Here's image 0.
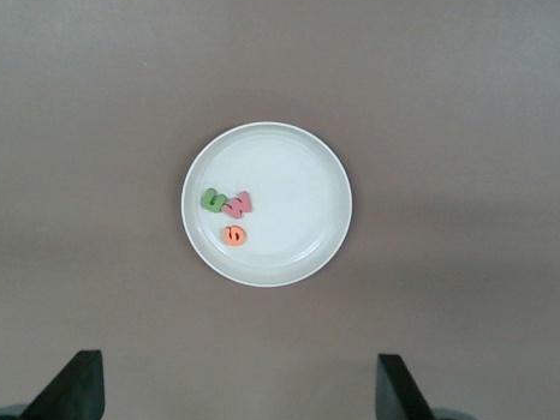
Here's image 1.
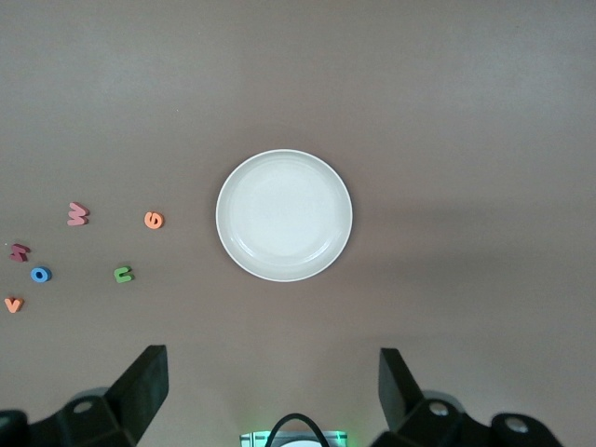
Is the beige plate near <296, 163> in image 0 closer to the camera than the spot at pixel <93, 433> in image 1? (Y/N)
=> N
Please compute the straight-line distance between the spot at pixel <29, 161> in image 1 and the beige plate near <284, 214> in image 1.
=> about 381 millimetres
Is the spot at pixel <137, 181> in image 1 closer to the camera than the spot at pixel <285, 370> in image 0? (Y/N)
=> Y
